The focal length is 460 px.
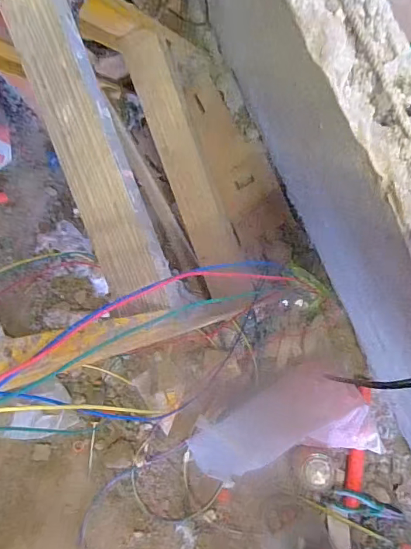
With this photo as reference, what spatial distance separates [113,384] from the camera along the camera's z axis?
1146mm

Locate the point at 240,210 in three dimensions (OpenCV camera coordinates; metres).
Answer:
(0.087, -0.154, 1.156)

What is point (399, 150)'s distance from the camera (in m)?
0.56

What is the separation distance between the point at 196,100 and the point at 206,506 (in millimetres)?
1004

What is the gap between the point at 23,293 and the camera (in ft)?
3.88

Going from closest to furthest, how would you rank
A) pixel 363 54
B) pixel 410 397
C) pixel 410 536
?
pixel 363 54 → pixel 410 397 → pixel 410 536

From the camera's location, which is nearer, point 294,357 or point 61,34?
point 61,34

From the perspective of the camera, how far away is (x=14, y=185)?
47.65 inches

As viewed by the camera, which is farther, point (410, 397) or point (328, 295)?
point (328, 295)

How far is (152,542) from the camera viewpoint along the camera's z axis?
109.3cm

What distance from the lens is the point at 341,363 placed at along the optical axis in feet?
3.52

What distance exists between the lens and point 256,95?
103.3 cm

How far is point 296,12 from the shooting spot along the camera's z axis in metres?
0.59

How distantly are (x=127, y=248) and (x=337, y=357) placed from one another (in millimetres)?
662

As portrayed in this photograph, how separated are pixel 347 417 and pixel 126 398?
0.54m

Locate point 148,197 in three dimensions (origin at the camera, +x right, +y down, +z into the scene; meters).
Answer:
(-0.131, -0.171, 1.071)

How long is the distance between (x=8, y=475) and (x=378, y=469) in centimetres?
91.0

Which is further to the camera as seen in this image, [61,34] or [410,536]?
[410,536]

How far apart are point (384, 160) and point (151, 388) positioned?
31.53 inches

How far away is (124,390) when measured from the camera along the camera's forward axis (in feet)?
3.75

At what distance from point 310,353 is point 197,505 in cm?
48.2

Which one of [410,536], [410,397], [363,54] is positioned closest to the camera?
[363,54]

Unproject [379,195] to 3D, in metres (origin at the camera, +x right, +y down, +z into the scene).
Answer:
(0.211, -0.094, 0.565)
